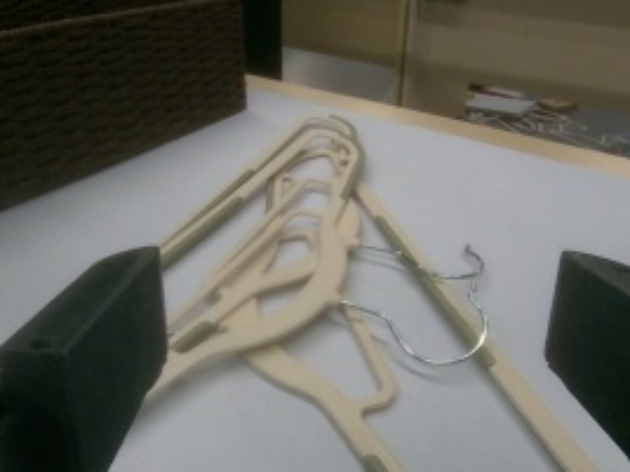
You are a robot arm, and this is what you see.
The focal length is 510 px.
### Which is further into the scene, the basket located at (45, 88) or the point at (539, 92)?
The point at (539, 92)

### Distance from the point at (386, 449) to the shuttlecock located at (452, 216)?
Shuttlecock not visible

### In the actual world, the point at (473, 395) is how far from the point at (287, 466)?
~94 mm

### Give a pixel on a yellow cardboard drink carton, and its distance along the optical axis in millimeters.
No yellow cardboard drink carton in this image

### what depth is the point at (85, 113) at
~422 mm

